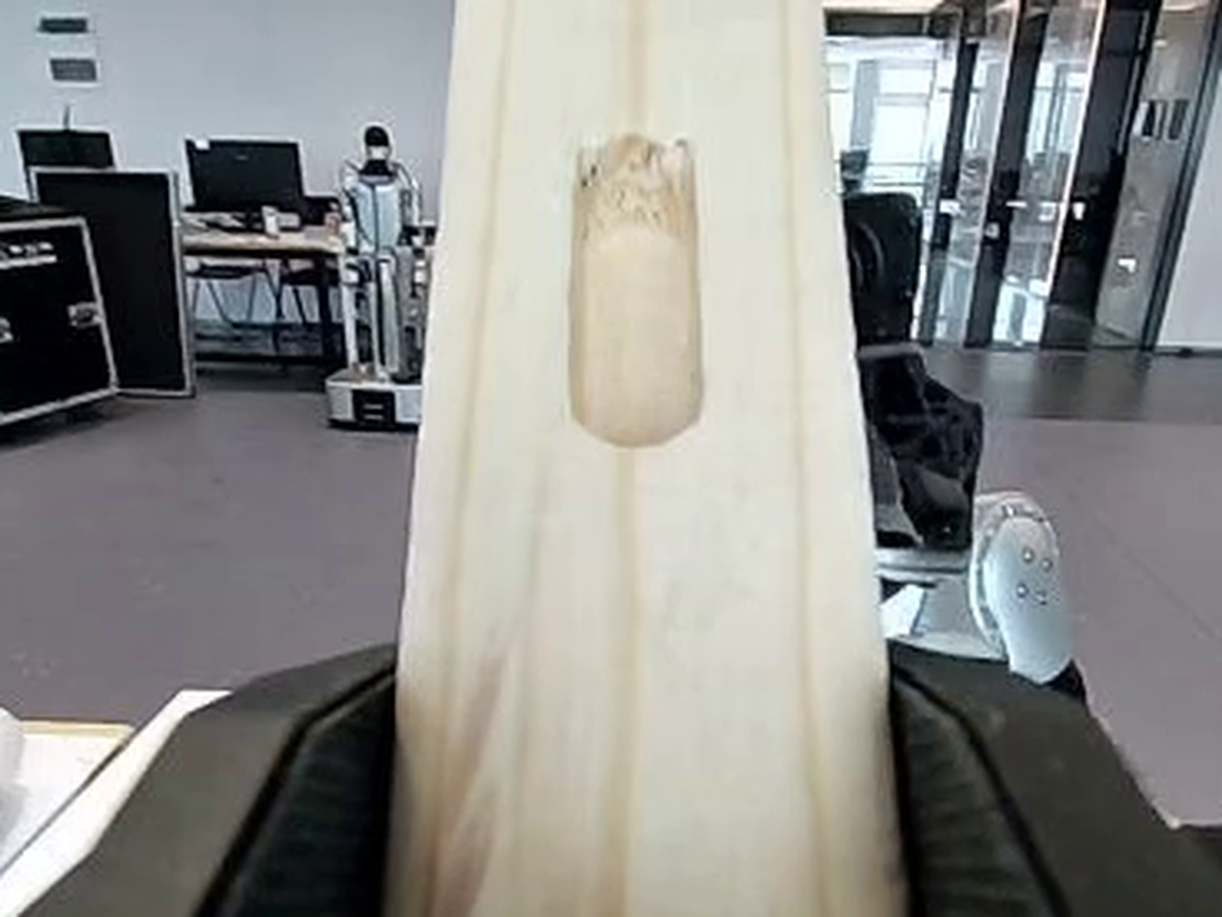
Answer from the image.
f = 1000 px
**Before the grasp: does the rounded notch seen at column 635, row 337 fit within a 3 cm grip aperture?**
Yes.

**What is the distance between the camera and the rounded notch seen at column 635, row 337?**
88 mm.

